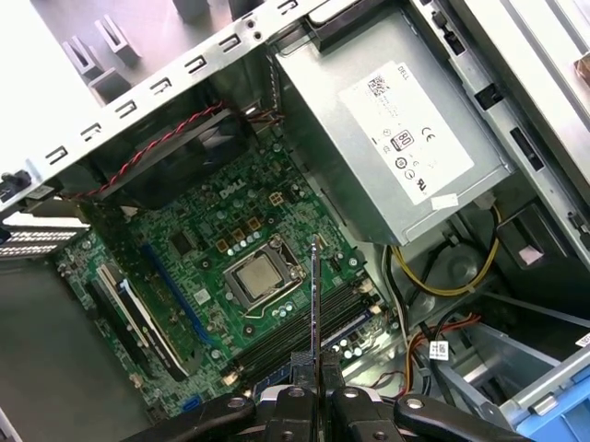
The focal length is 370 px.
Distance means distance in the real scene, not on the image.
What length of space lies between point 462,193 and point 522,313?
142mm

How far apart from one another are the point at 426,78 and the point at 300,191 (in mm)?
165

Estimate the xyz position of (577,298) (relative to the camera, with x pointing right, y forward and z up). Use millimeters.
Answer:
(188, 239, -49)

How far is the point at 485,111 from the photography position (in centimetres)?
20.4

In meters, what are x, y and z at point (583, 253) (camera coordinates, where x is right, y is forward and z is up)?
(0.161, 0.201, -0.016)

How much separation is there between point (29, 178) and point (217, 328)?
20.8 cm

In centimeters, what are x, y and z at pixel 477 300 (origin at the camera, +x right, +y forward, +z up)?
(17.2, 34.0, -7.1)

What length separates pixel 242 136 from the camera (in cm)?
26.8

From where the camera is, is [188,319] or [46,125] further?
[46,125]

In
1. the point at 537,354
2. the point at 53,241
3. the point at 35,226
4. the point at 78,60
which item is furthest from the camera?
the point at 78,60

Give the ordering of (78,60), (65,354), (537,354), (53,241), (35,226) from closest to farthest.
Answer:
1. (537,354)
2. (35,226)
3. (65,354)
4. (53,241)
5. (78,60)

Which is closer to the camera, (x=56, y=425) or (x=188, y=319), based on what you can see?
(x=56, y=425)

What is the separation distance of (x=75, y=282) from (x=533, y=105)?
15.29 inches

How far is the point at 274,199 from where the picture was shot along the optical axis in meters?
0.348

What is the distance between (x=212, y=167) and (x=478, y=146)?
192 mm

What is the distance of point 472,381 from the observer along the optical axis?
35.3 centimetres

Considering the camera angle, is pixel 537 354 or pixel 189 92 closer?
pixel 189 92

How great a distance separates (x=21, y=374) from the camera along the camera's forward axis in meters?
0.248

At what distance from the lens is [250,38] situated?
0.198m

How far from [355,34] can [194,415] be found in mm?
208

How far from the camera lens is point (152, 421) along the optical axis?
0.332 m

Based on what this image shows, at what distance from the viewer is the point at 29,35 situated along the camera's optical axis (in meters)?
0.359

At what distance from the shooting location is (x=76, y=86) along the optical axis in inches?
14.17
